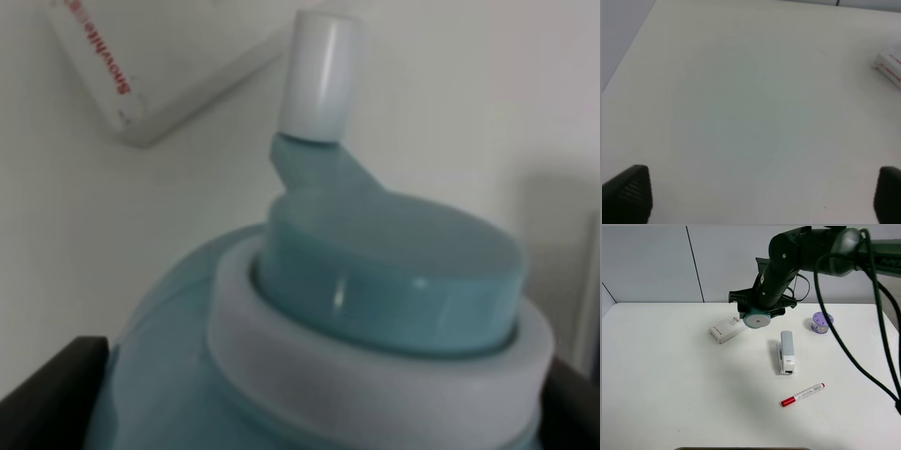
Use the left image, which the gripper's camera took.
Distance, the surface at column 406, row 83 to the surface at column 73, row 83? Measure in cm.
roughly 15.7 centimeters
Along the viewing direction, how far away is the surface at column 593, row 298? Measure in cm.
roughly 27.3 centimeters
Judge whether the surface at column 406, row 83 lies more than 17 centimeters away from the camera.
yes
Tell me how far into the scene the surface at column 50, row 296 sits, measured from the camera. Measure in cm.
roughly 31.5 centimeters
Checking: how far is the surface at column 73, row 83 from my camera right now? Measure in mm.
roughly 309 millimeters
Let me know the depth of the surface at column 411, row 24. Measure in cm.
roughly 28.6 centimeters
